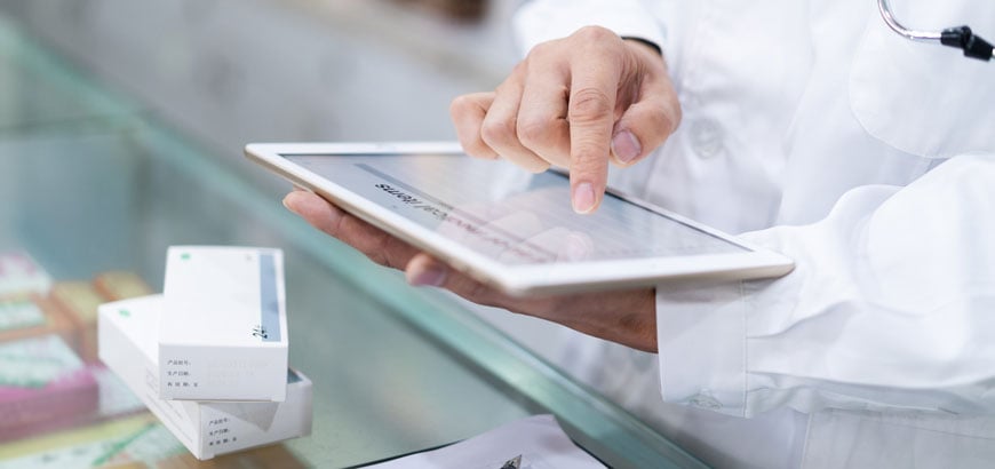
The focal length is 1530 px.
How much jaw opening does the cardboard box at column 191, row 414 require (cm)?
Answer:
6.5 cm
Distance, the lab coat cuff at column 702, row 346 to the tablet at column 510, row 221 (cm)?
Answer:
10.7 cm
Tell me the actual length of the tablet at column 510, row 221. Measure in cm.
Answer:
25.6 cm
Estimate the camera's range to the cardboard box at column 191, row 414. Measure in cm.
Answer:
73.7 cm
